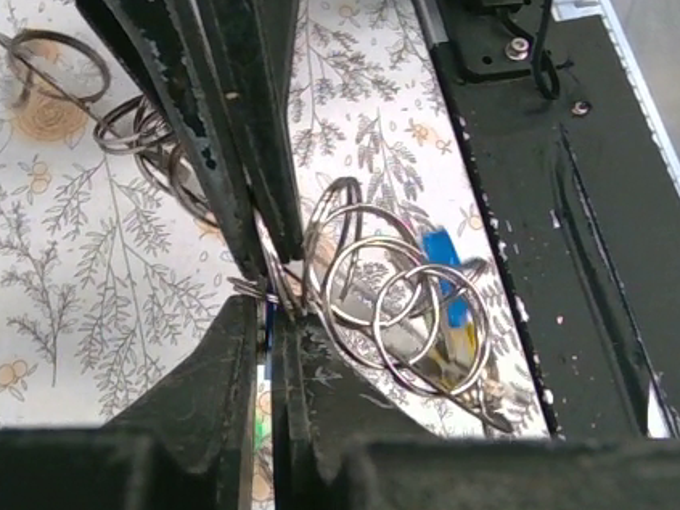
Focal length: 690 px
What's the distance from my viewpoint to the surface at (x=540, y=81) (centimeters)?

40.3cm.

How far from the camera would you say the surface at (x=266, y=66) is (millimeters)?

Its depth is about 102mm.

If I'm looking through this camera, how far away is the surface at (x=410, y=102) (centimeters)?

I'd say 42.6cm.

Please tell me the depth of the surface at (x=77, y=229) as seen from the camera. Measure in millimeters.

The surface at (x=77, y=229) sits about 368mm away.

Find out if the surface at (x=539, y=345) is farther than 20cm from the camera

Yes.

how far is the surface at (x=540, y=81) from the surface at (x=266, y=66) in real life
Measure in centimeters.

Roughly 33.5cm.

